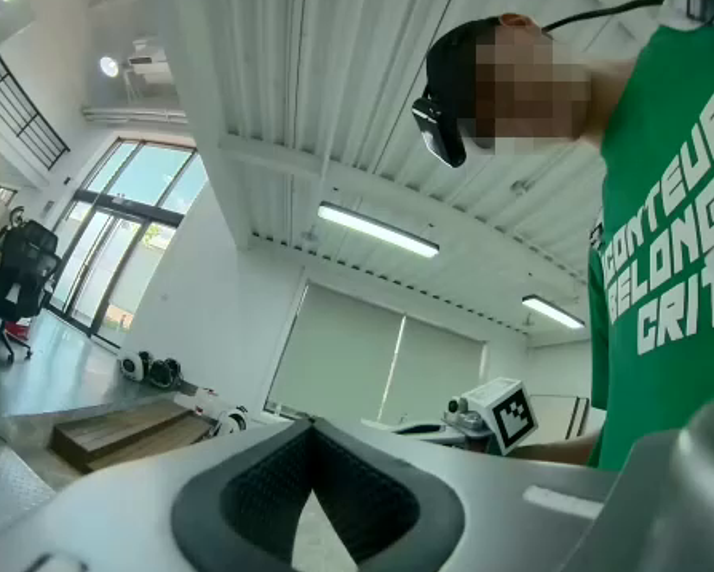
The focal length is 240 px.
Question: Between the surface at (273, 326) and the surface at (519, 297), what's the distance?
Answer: 335.8 cm.

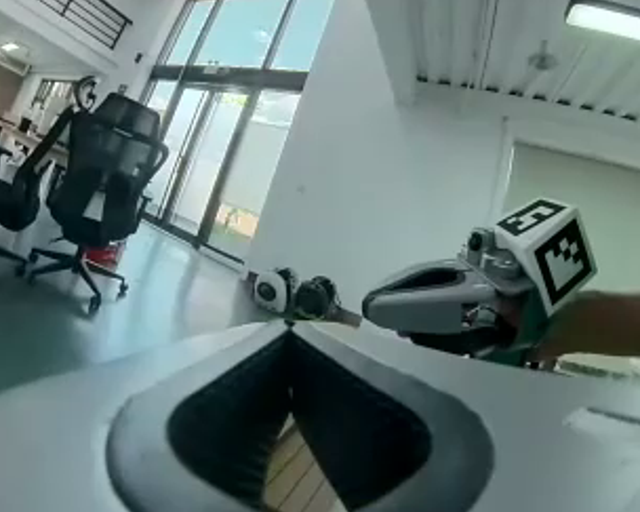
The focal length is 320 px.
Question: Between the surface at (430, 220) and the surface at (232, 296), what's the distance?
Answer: 188.1 cm.

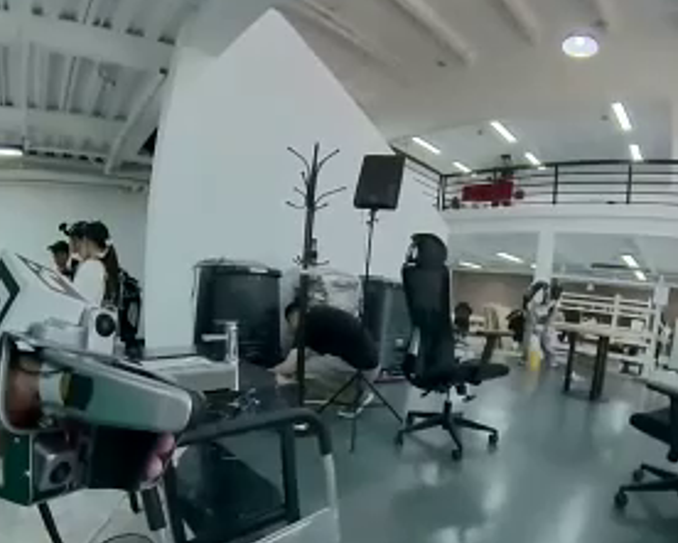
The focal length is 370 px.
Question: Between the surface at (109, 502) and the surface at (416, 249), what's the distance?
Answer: 211.8 cm.

